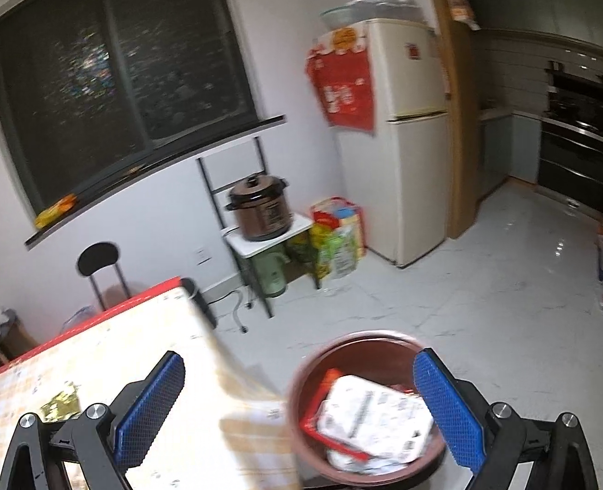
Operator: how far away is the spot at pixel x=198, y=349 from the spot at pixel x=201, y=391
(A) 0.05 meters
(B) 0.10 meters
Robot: B
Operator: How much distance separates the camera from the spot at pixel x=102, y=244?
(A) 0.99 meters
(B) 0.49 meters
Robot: A
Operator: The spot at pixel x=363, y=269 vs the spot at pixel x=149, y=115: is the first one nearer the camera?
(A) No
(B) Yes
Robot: A
